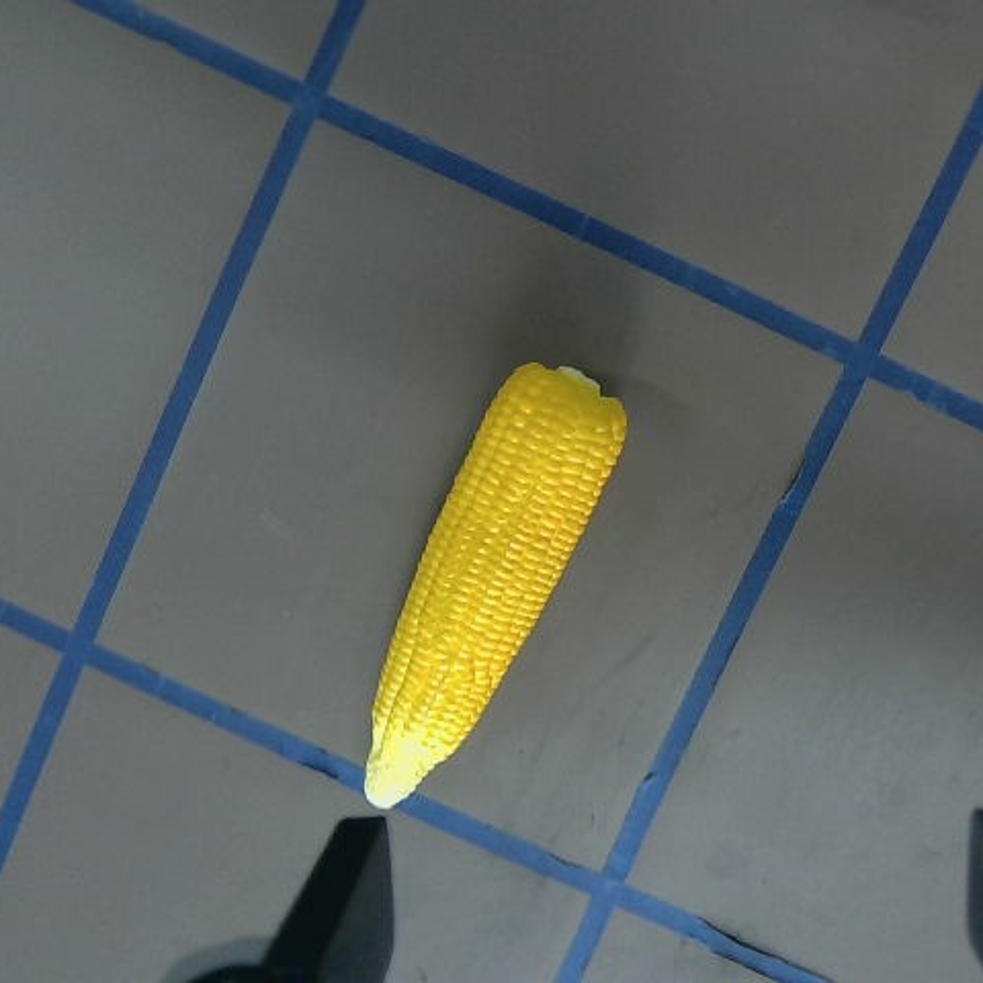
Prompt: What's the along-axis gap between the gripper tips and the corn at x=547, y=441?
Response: 178 millimetres.

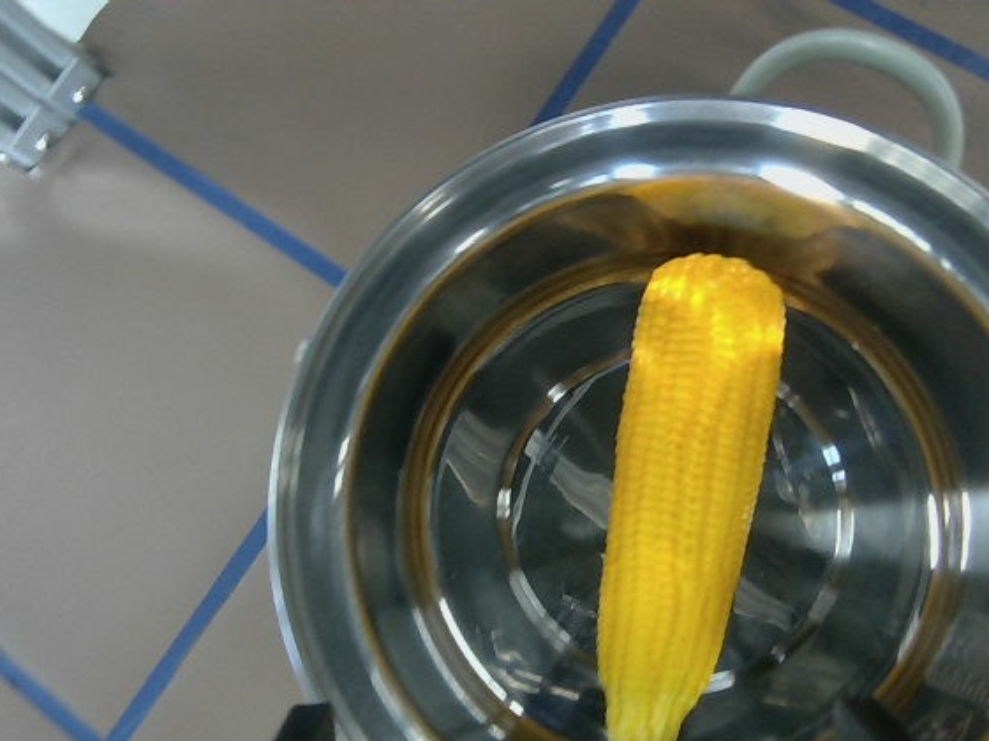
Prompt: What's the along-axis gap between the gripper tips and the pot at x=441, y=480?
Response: 142 millimetres.

